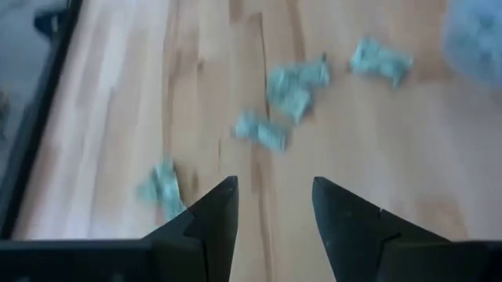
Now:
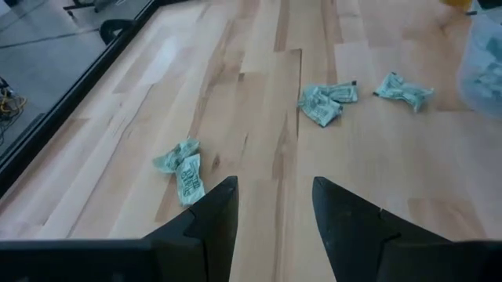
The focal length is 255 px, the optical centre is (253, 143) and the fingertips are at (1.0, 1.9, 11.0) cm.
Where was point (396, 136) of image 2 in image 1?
[375, 123]
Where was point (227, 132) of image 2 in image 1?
[199, 142]
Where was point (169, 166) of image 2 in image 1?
[150, 195]
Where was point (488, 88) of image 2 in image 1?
[477, 46]
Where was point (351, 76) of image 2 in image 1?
[321, 46]
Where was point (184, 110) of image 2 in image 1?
[151, 119]
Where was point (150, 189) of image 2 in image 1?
[140, 220]
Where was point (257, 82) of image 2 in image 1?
[219, 69]
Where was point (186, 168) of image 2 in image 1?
[167, 195]
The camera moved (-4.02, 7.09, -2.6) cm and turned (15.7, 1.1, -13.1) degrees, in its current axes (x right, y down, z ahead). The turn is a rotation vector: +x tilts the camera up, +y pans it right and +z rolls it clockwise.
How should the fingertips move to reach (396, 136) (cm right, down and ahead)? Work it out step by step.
In image 1: (375, 123)
Lens distortion: small
Without the rotation = (375, 123) rotated by (-15.7, -1.1, 13.1) degrees = (366, 221)
Disparity in y = 221 − 136 = 85 px
Pixels from centre = 221 − 143 = 78 px
Depth = (focal length × move down − pixels from centre × move ahead) / disparity = (255 × 7.09 − 78 × (-2.6)) / 85 = (1807.95 − (-202.8)) / 85 = 2010.75 / 85 = 23.7 cm
Right of the camera ≈ 13.5 cm
Down from the camera ≈ -0.6 cm
From the fingertips = (right, down, depth) − fingertips = (13.5, -0.6, 23.7) − (1.0, 1.9, 11.0) = (12.5, -2.5, 12.7) cm
Between the fingers? no
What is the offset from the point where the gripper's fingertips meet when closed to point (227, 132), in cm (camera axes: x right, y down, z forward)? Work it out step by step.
In image 1: (199, 142)
Lens distortion: small
Without the rotation = (199, 142) rotated by (-15.7, -1.1, 13.1) degrees = (186, 200)
Disparity in y = 200 − 132 = 68 px
Pixels from centre = 200 − 143 = 57 px
Depth = (focal length × move down − pixels from centre × move ahead) / disparity = (255 × 7.09 − 57 × (-2.6)) / 68 = (1807.95 − (-148.2)) / 68 = 1956.15 / 68 = 28.8 cm
Right of the camera = (x − centre x) × depth / focal length = (227 − 253) × 28.8 / 255 = -2.9 cm
Down from the camera = (y − centre y) × depth / focal length = (132 − 143) × 28.8 / 255 = -1.2 cm
From the fingertips = (right, down, depth) − fingertips = (-2.9, -1.2, 28.8) − (1.0, 1.9, 11.0) = (-3.9, -3.1, 17.8) cm
Between the fingers? no
